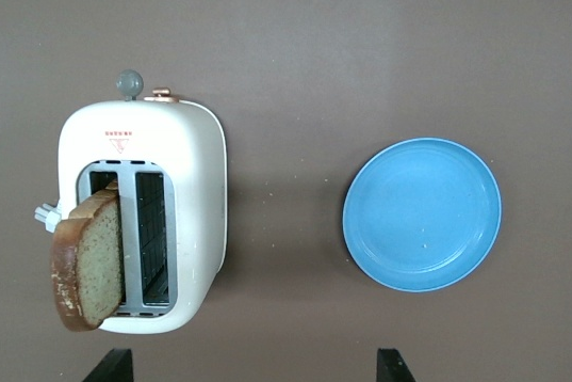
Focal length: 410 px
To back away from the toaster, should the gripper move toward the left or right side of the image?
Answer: Right
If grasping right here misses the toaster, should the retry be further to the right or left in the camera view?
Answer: Left
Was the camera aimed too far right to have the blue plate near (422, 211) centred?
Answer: No
